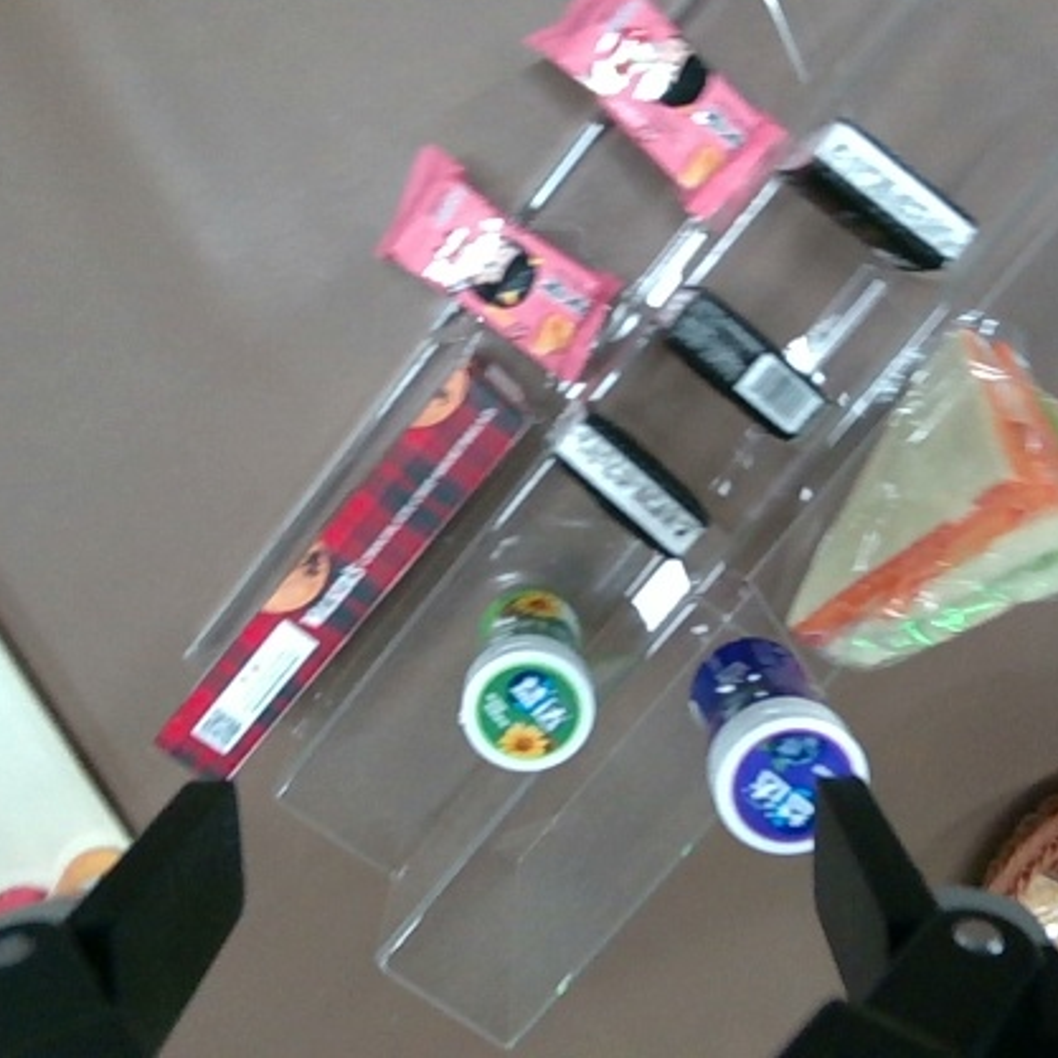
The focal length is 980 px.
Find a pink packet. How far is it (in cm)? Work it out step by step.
Location: (612, 41)
Edge pixels: (570, 6), (753, 186)
Size in the image = √((753 - 570)² + (186 - 6)²) = 257 px
Real size ≈ 12.3 cm
Depth = focal length · real size / size in the image = 980 · 12.3 / 257 = 46.9 cm
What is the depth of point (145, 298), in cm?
53.4
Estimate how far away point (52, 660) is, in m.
0.571
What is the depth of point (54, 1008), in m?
0.088
